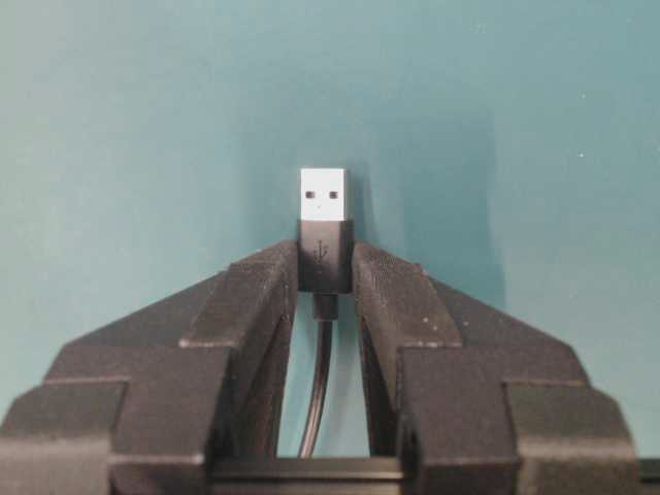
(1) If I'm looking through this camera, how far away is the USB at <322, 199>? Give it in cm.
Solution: 16.1 cm
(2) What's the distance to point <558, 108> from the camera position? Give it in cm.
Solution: 15.1 cm
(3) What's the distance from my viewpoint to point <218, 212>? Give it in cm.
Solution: 15.7 cm
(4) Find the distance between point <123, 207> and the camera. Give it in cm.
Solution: 15.8 cm
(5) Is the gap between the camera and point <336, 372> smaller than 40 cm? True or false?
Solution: True
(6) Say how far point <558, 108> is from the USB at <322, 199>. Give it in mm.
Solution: 58 mm
